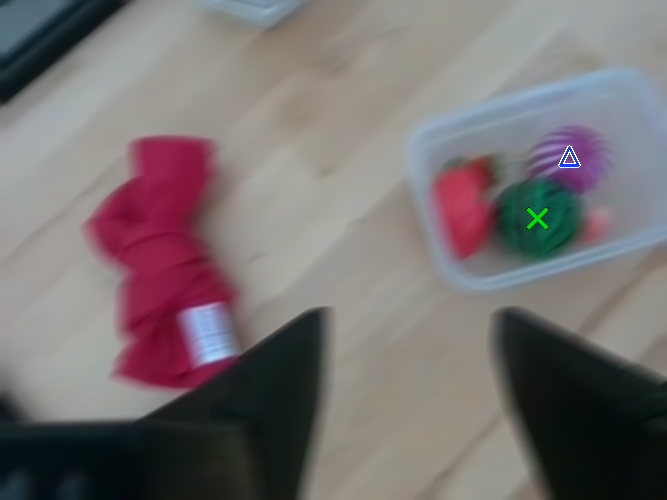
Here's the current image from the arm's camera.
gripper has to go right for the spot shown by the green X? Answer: yes
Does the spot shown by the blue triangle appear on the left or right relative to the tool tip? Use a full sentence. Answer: Relative to my fingers, the spot shown by the blue triangle is on my right.
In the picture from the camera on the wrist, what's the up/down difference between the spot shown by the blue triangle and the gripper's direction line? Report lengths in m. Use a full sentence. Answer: In the gripper's frame, the spot shown by the blue triangle sits relative to its pointing line, up or down, at 0.01 metres up.
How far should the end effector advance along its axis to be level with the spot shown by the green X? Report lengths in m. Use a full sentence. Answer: Only counting the approach direction, the spot shown by the green X is forward of the fingertip plane by 0.21 metres.
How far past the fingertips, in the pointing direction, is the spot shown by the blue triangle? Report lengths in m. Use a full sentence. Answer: Along where the gripper points, the separation between its tips and the spot shown by the blue triangle is 0.25 metres.
